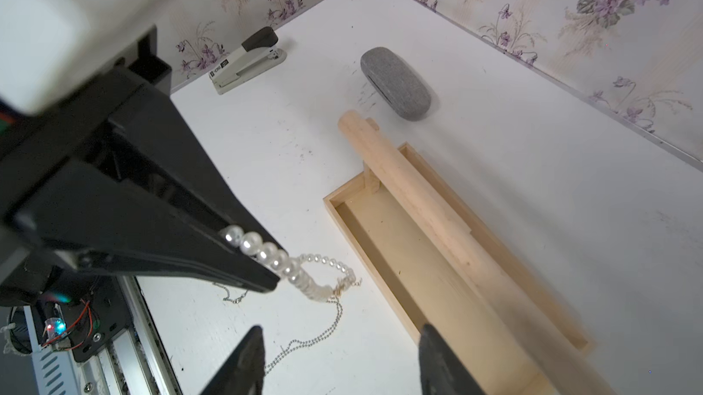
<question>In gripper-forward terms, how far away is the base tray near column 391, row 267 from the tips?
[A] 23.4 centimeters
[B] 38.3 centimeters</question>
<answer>[A]</answer>
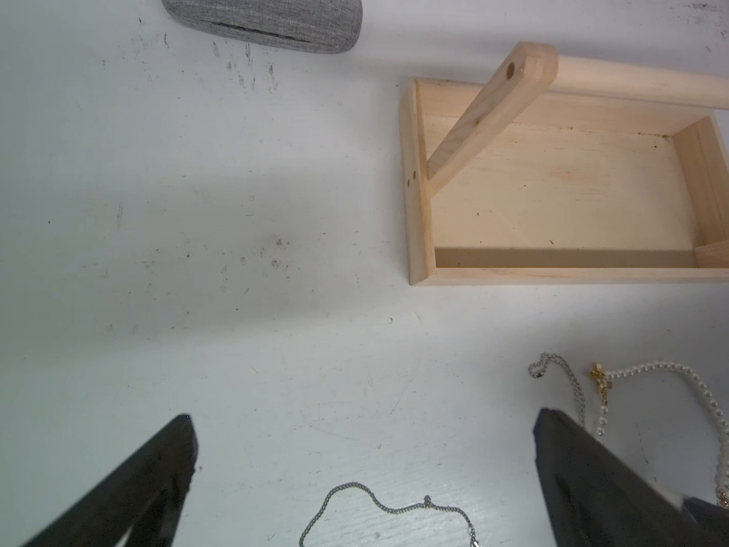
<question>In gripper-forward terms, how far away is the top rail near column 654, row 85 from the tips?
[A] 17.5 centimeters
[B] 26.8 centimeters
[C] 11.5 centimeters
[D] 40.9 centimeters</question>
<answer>[C]</answer>
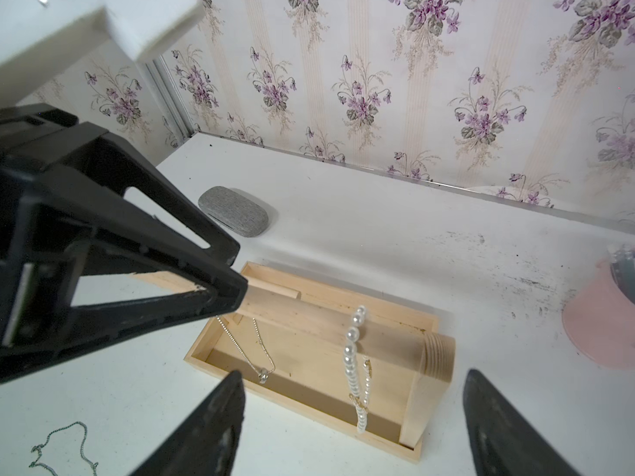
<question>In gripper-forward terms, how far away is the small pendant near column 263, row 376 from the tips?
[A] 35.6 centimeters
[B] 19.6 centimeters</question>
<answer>[B]</answer>
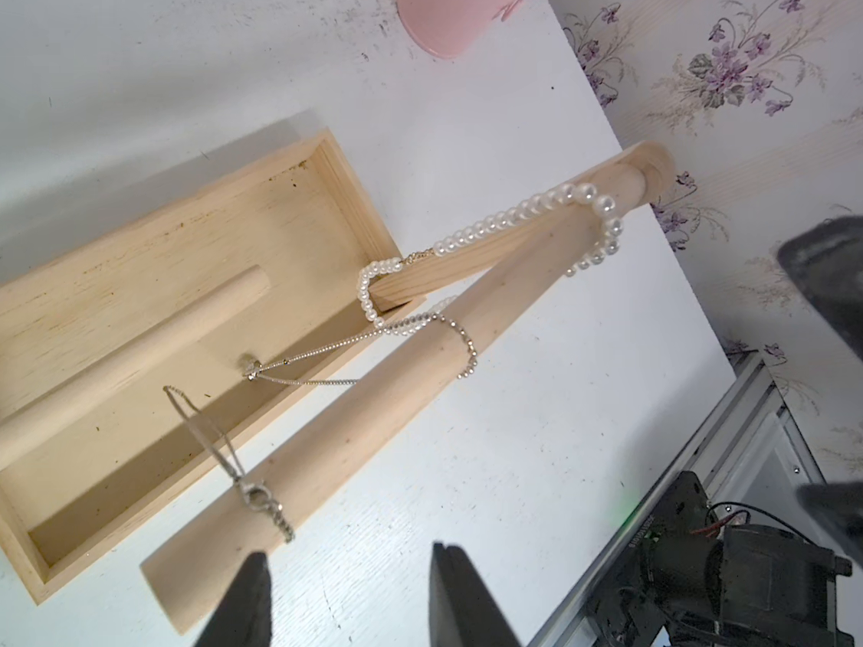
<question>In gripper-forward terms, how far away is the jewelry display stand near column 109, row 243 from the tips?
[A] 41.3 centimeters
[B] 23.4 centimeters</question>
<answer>[B]</answer>
